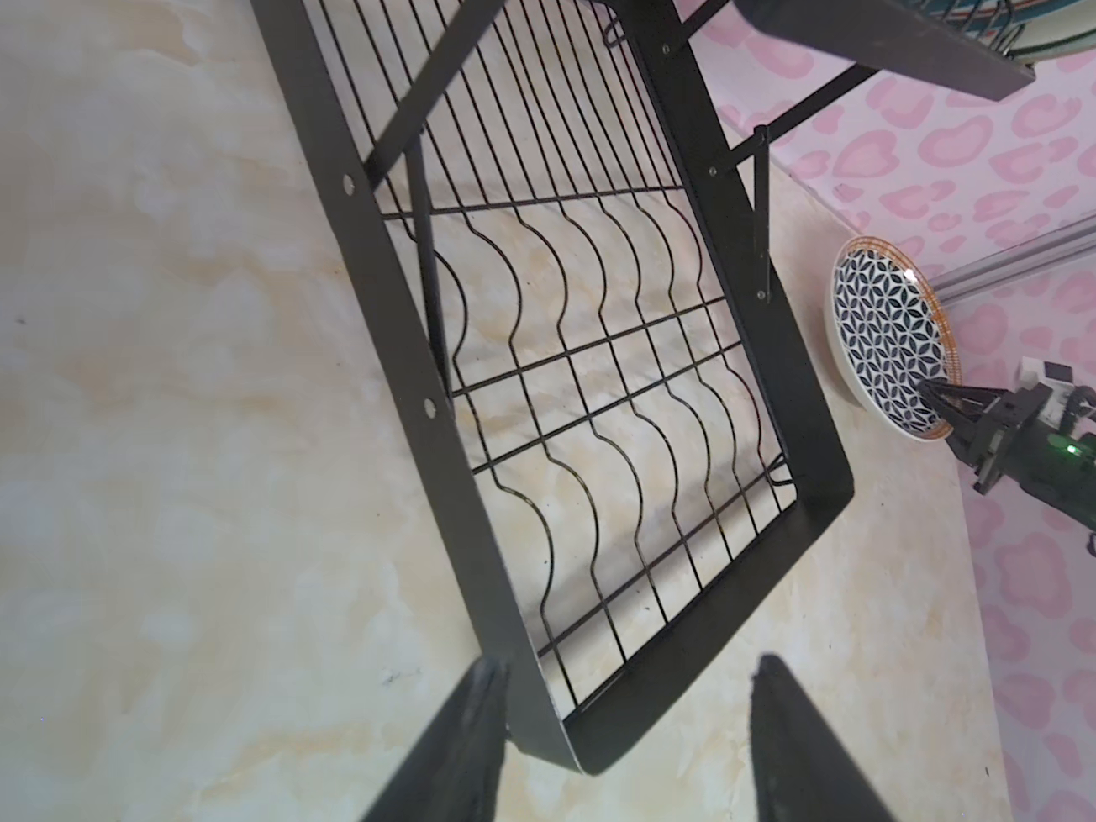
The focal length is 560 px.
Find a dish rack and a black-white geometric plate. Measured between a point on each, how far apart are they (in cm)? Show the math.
Dish rack: at (608, 399), depth ≈ 35.9 cm
Black-white geometric plate: at (889, 329), depth ≈ 61.7 cm
Gap in the image plane ≈ 30.5 cm
Depth gap = 61.7 - 35.9 = 25.8 cm
Straight-line distance = √(gap in the image plane² + depth gap²) = √(30.5² + 25.8²) = 39.9 cm
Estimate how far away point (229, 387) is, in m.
0.24
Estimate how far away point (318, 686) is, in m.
0.23
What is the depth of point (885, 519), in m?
0.57
